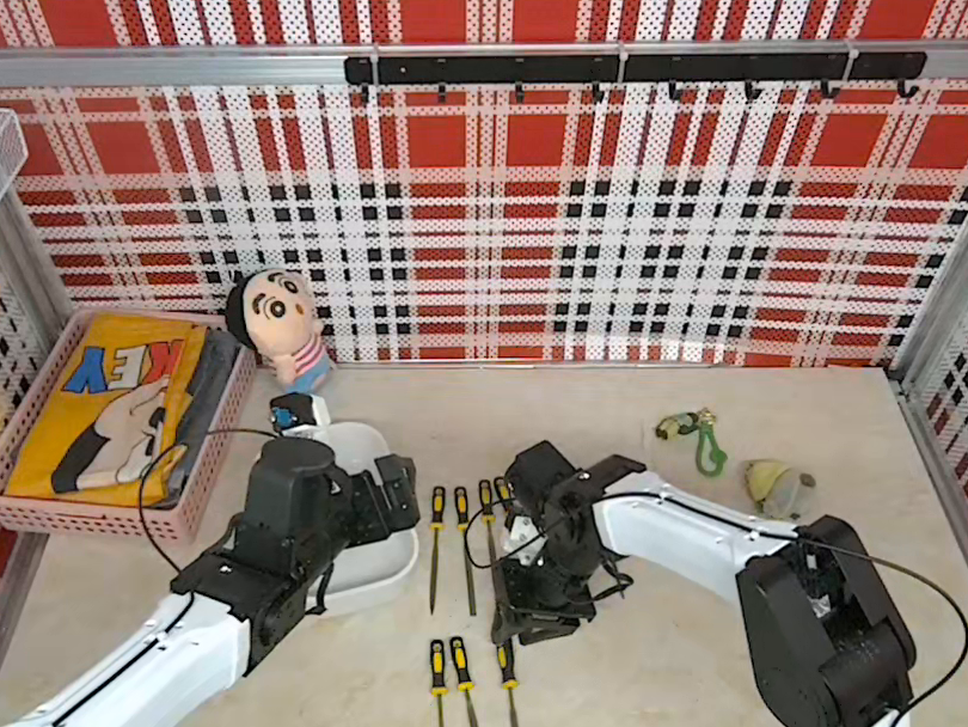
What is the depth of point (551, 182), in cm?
106.8
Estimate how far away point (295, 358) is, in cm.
115.5
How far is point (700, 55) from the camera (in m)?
0.910
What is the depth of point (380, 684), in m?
0.940
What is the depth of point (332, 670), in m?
0.961
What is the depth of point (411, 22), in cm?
90.4
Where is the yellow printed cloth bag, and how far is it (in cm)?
(116, 414), 109.1 cm
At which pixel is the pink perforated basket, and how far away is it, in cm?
(103, 422), 108.6 cm
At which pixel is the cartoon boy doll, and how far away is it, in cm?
(269, 311), 110.4 cm
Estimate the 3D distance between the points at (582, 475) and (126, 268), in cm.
72.2
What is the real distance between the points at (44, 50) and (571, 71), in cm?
55.2
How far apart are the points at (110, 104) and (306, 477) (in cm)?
57.9
